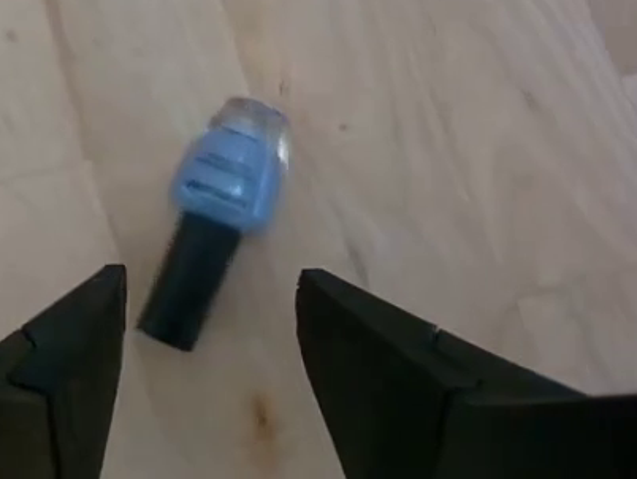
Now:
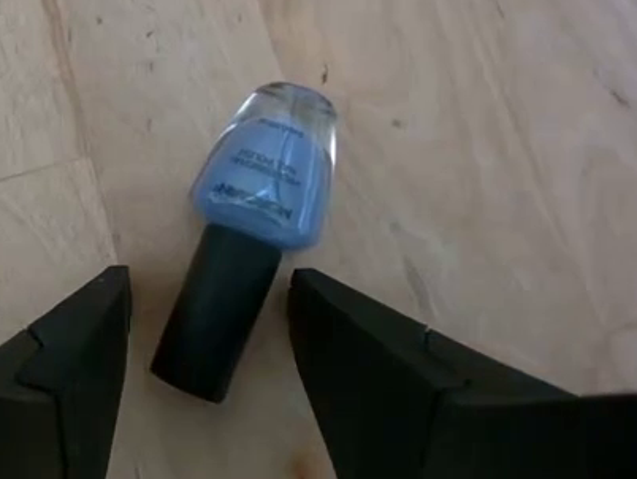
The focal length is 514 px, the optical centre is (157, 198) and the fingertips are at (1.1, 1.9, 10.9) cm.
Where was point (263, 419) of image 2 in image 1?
[227, 365]
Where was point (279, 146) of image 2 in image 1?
[239, 151]
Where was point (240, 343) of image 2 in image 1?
[208, 304]
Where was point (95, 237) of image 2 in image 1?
[96, 223]
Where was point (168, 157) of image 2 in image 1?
[154, 154]
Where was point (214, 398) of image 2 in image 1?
[187, 348]
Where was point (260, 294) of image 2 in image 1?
[223, 265]
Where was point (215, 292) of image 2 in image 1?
[190, 265]
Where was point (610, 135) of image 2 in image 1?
[523, 133]
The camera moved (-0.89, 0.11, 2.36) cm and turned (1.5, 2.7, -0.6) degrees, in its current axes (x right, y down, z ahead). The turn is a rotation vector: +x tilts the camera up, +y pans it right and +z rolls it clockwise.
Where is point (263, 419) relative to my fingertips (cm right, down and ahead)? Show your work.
In image 1: (227, 365)
Lens distortion: small
Without the rotation = (227, 365) rotated by (-1.5, -2.7, 0.6) degrees = (201, 380)
Parallax in x = 201 - 263 = -62 px
Pixels from centre = 201 - 157 = 44 px
Depth = (focal length · move right - pixels from centre · move ahead) / parallax = (514 · (-0.89) - 44 · 2.36) / (-62) = (-457.46 - 103.84) / (-62) = -561.3 / (-62) = 9.1 cm
Right of the camera = (x - centre x) · depth / focal length = (263 - 157) · 9.1 / 514 = 1.9 cm
Down from the camera = (y - centre y) · depth / focal length = (419 - 198) · 9.1 / 514 = 3.9 cm
From the fingertips = (right, down, depth) - fingertips = (1.9, 3.9, 9.1) - (1.1, 1.9, 10.9) = (0.8, 2.0, -1.8) cm
Between the fingers? maybe
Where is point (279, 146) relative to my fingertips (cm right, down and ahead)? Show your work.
In image 1: (239, 151)
Lens distortion: small
Without the rotation = (239, 151) rotated by (-1.5, -2.7, 0.6) degrees = (215, 166)
Parallax in x = 215 - 279 = -64 px
Pixels from centre = 215 - 157 = 58 px
Depth = (focal length · move right - pixels from centre · move ahead) / parallax = (514 · (-0.89) - 58 · 2.36) / (-64) = (-457.46 - 136.88) / (-64) = -594.34 / (-64) = 9.3 cm
Right of the camera = (x - centre x) · depth / focal length = (279 - 157) · 9.3 / 514 = 2.2 cm
Down from the camera = (y - centre y) · depth / focal length = (146 - 198) · 9.3 / 514 = -0.9 cm
From the fingertips = (right, down, depth) - fingertips = (2.2, -0.9, 9.3) - (1.1, 1.9, 10.9) = (1.1, -2.8, -1.6) cm
Between the fingers? no
